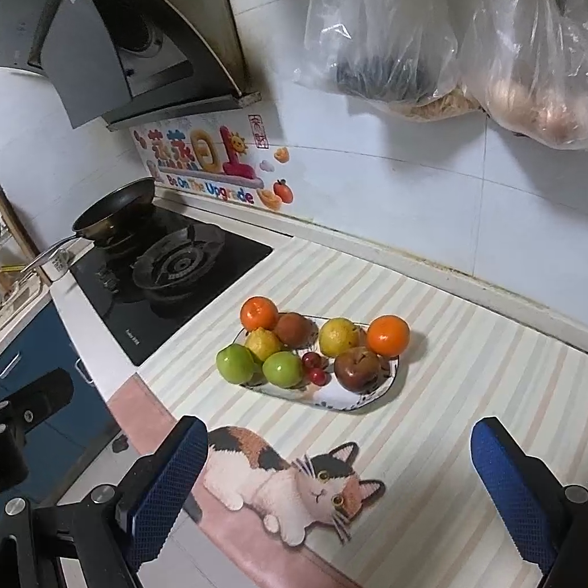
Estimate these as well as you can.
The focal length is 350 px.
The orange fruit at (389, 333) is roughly 6.0 centimetres across.
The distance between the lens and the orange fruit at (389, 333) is 48.4 centimetres.
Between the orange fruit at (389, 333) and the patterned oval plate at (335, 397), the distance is 12.1 centimetres.
